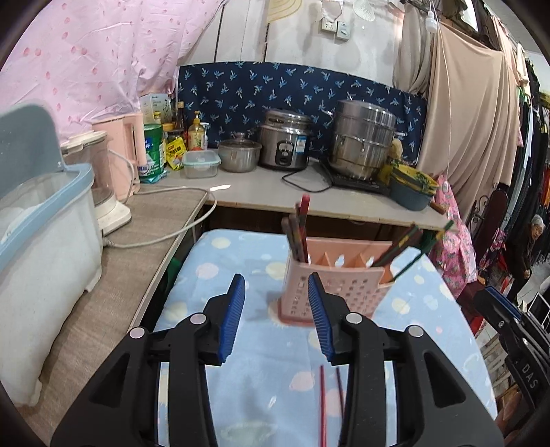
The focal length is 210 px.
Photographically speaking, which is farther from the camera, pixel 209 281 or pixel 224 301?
pixel 209 281

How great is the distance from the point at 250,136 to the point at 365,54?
0.896 meters

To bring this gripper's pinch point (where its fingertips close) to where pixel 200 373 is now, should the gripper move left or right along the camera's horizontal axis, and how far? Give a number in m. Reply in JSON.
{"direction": "left", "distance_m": 0.023}

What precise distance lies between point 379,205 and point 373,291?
546mm

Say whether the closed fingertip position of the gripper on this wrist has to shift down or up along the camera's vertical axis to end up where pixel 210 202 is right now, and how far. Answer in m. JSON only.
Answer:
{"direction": "up", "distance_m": 0.096}

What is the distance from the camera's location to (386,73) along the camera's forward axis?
937mm

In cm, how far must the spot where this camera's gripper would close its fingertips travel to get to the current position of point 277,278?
31.1

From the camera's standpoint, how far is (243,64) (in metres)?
0.860

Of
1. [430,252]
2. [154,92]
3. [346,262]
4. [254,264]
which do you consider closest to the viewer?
[346,262]

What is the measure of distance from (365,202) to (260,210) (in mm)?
409

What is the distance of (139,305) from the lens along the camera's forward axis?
0.831 ft

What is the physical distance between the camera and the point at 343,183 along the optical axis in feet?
2.720

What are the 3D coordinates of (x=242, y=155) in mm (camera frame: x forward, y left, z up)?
(802, 132, 268)

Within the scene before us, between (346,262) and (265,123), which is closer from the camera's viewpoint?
(346,262)

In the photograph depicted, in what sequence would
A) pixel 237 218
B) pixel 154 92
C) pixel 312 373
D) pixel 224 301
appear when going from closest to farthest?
1. pixel 224 301
2. pixel 312 373
3. pixel 237 218
4. pixel 154 92

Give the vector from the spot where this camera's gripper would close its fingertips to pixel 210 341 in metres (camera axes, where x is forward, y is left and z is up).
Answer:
(-0.063, 0.024, -0.009)

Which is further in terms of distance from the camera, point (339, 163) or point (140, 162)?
point (339, 163)

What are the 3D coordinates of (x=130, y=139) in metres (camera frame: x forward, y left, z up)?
(0.443, 0.396, 0.226)

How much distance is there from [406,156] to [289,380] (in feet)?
3.968

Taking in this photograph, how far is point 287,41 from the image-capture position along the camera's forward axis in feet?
2.840

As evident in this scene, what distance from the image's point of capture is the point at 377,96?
928 millimetres

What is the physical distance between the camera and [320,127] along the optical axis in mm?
1053

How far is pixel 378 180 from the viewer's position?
0.865 m

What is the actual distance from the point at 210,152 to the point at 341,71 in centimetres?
89.2

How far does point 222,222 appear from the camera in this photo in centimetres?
72.2

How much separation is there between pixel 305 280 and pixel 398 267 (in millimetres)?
360

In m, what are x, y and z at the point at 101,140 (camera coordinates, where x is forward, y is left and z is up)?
(0.328, 0.390, 0.184)
